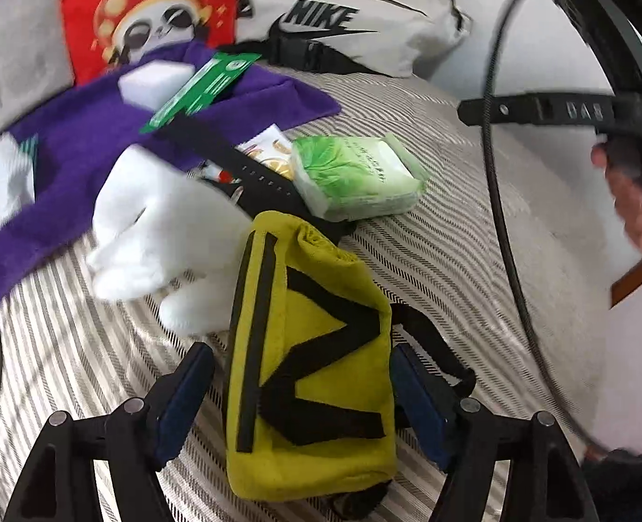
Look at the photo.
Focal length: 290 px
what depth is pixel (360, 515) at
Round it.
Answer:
8 centimeters
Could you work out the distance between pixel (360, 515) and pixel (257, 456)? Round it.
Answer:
6 centimeters
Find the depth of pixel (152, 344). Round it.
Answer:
11 centimeters
